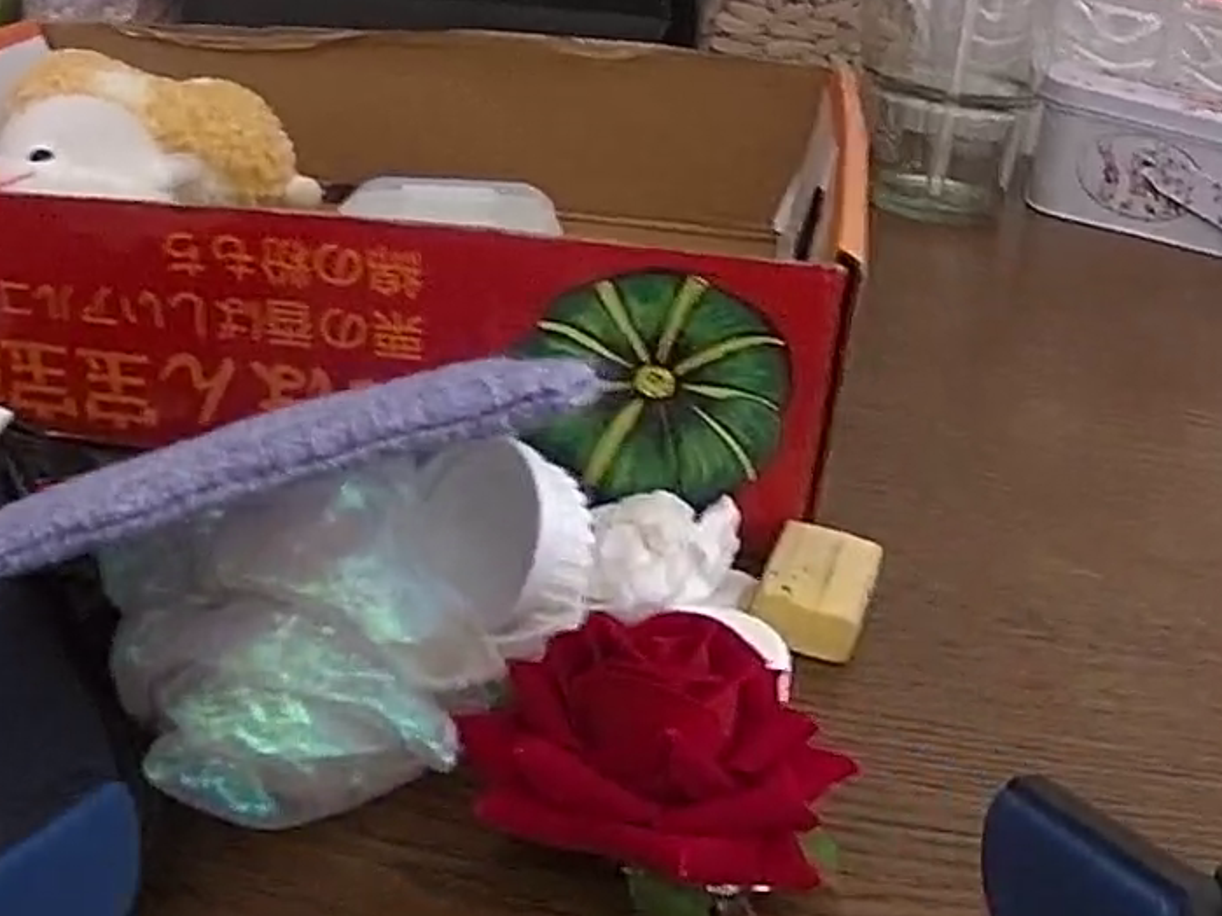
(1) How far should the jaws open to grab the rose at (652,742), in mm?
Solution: Probably around 53 mm.
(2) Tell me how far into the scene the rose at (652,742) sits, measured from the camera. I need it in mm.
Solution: The depth is 188 mm.
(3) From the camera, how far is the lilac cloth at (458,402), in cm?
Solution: 16.0 cm from the camera.
